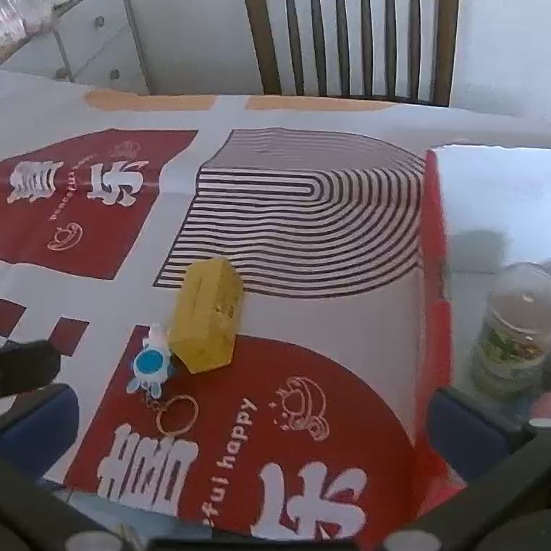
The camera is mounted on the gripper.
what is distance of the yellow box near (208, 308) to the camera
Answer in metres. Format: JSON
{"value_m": 0.345}
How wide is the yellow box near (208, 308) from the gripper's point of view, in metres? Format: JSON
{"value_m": 0.043}
